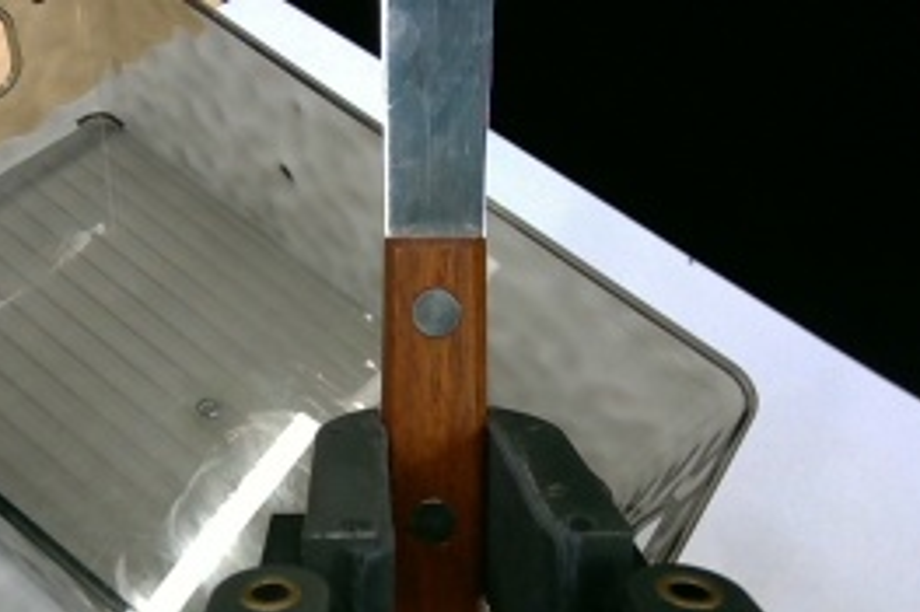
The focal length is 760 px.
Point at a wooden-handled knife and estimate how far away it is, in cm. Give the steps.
Location: (435, 372)
Endpoints: (384, 419), (486, 419)
Apparent size = 486 - 384 = 102 px
True size ≈ 1.2 cm
Distance = focal length · true size / apparent size = 760 · 1.2 / 102 = 8.9 cm
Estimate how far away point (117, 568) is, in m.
0.224
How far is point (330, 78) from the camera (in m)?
0.359
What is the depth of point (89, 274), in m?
0.273
